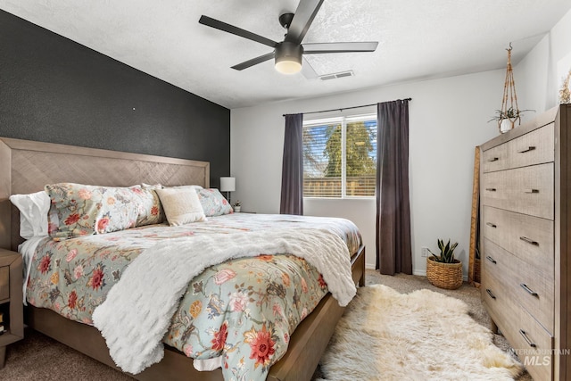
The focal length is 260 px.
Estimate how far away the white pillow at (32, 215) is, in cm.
193.8
